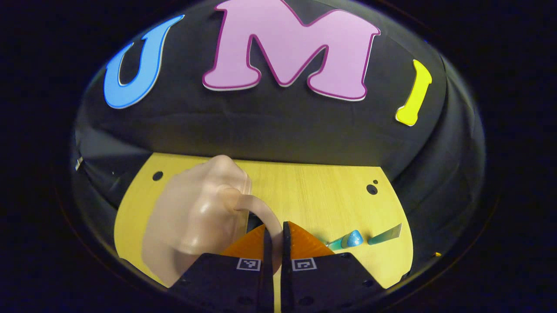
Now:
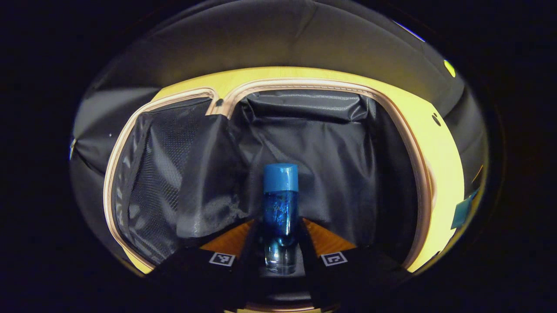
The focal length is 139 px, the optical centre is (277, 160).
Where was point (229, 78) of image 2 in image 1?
[193, 164]
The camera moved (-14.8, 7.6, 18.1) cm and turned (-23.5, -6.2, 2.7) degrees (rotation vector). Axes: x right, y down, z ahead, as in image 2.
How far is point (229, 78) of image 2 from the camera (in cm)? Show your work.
Same point in image 1: (193, 164)
Lens distortion: too large to triangulate
Depth ~ 28.0 cm
